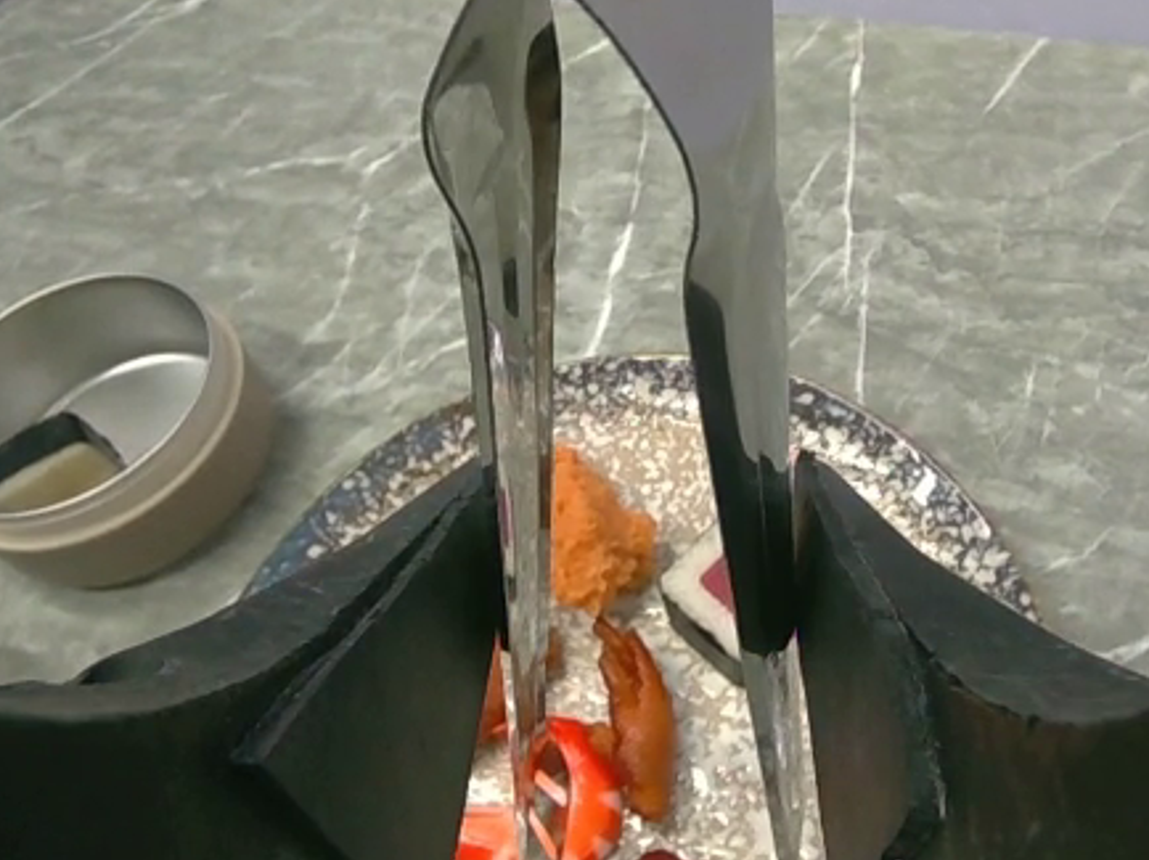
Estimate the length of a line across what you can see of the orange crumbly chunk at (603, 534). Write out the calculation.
True size ≈ 4.4 cm
Edges: (601, 610), (605, 480)
Size in the image = sqrt((605 - 601)^2 + (610 - 480)^2) = 130 px
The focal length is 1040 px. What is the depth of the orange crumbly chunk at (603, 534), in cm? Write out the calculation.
Distance from the camera = focal length * true size / size in the image = 1040 * 4.4 / 130 = 35.2 cm
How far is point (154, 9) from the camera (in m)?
0.624
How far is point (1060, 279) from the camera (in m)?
0.426
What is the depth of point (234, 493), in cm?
38.4
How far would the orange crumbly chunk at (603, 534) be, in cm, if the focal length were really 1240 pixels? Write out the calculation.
Distance from the camera = focal length * true size / size in the image = 1240 * 4.4 / 130 = 42.0 cm
